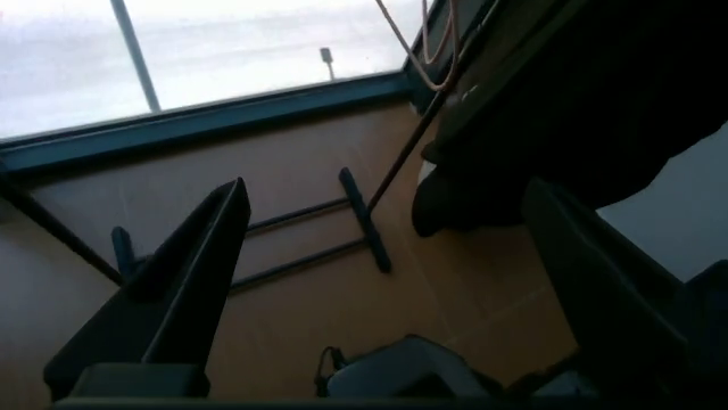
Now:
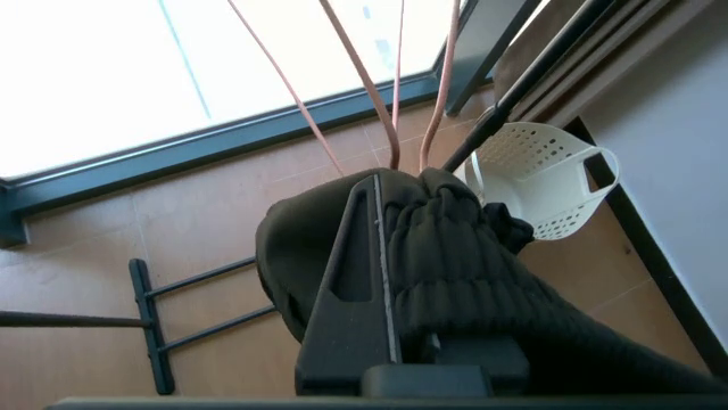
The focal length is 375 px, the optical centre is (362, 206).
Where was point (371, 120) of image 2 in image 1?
[353, 112]
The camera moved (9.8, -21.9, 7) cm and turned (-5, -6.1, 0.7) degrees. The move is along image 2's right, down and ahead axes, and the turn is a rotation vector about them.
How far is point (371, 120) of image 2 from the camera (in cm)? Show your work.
Same point in image 1: (353, 112)
Lens distortion: small
Without the rotation = (353, 112) rotated by (5, 6.1, -0.7) degrees = (392, 76)
Parallax in y = 76 - 120 = -44 px
Pixels from centre = 76 - 206 = -130 px
Depth = (focal length × move down - pixels from centre × move ahead) / parallax = (375 × (-21.9) - (-130) × 7) / (-44) = (-8212.5 - (-910)) / (-44) = -7302.5 / (-44) = 166.0 cm
